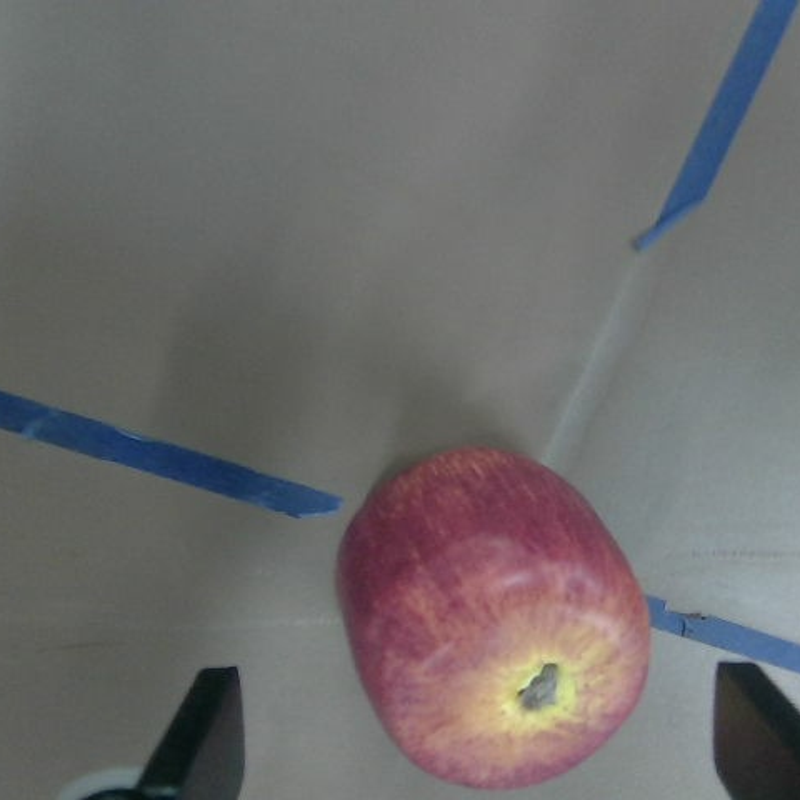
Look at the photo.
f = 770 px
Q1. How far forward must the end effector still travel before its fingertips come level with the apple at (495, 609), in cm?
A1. 1.0 centimeters

